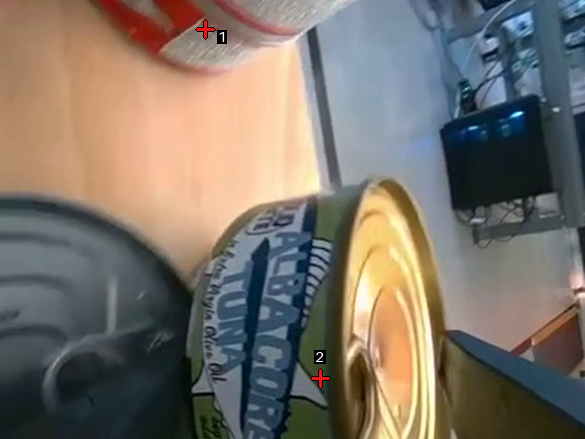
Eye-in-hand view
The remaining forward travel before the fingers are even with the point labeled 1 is 0.061 metres.
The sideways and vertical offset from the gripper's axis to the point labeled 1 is 0.033 metres left and 0.072 metres up.
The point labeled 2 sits 0.032 metres from the gripper's fingertips.
